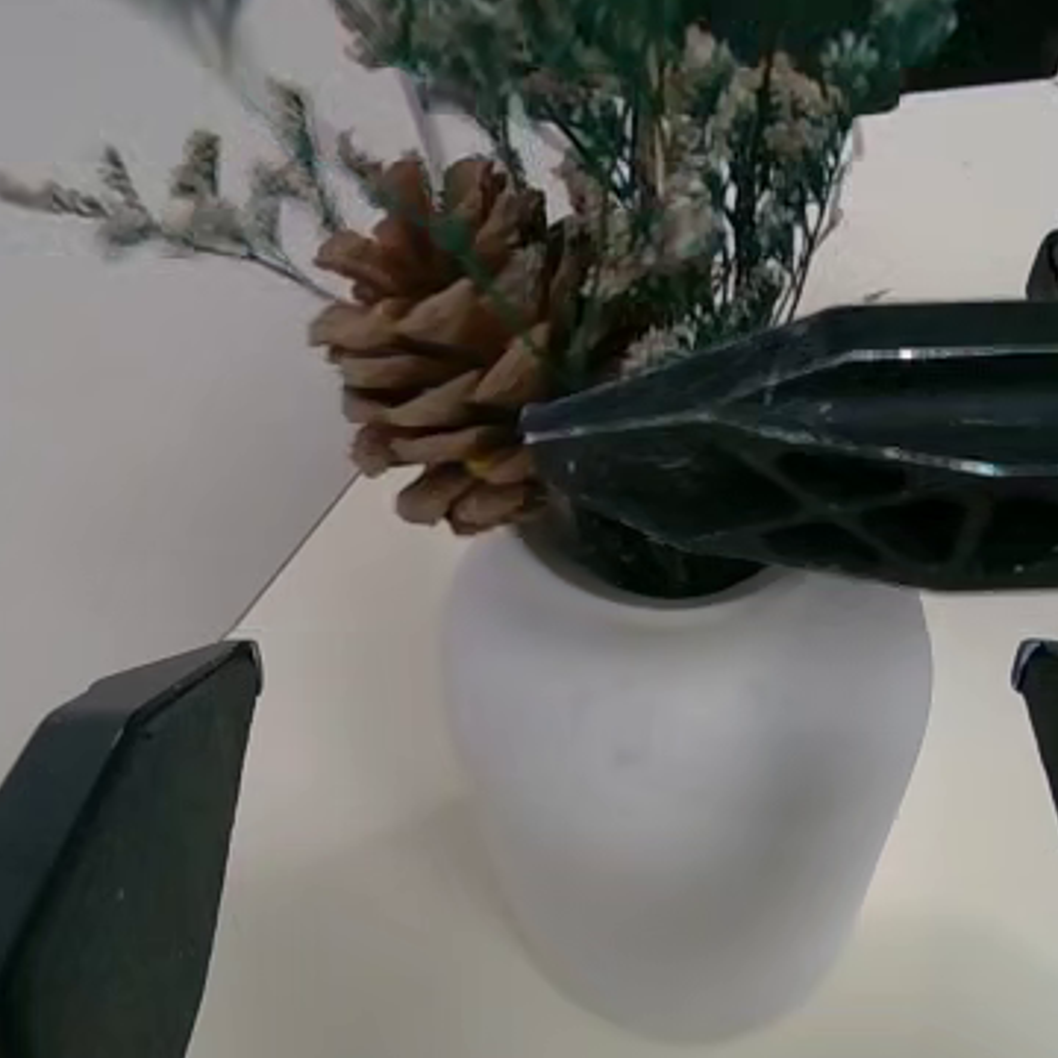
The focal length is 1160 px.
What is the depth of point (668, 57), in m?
0.11
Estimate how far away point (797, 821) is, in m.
0.17
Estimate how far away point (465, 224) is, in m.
0.13
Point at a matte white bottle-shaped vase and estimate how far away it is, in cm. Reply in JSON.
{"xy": [689, 768], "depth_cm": 16.6}
